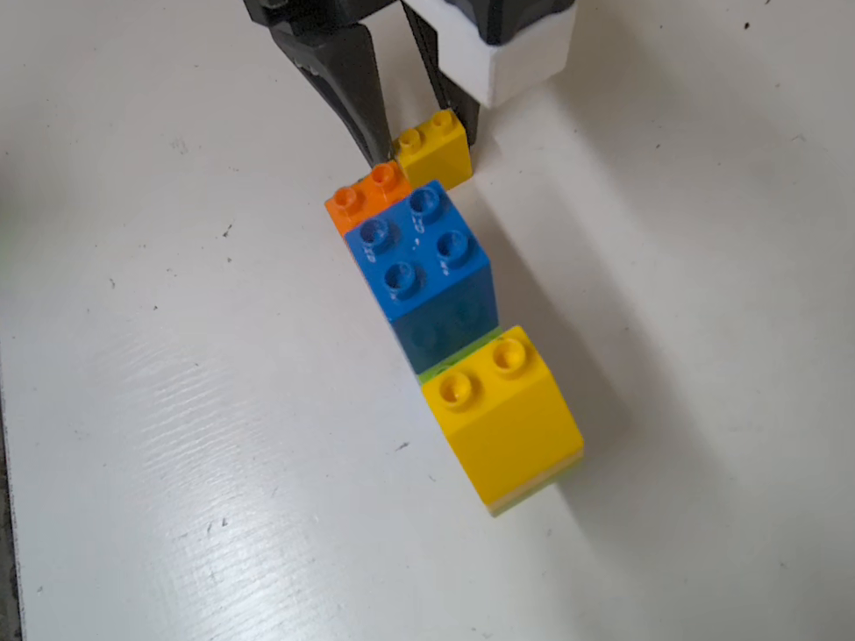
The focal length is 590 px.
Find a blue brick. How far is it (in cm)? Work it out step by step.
Position in the image: (418, 252)
Opposite edges: (379, 302), (481, 248)
Span in pixels = sqrt((481 - 379)^2 + (302 - 248)^2) = 115 px
Physical span ≈ 3.2 cm
Distance = focal length * physical span / span in pixels = 590 * 3.2 / 115 = 16.4 cm
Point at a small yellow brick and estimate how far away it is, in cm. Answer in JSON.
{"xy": [431, 158], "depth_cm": 26.8}
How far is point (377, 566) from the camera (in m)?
0.231
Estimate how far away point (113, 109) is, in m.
0.355
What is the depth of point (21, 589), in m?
0.262
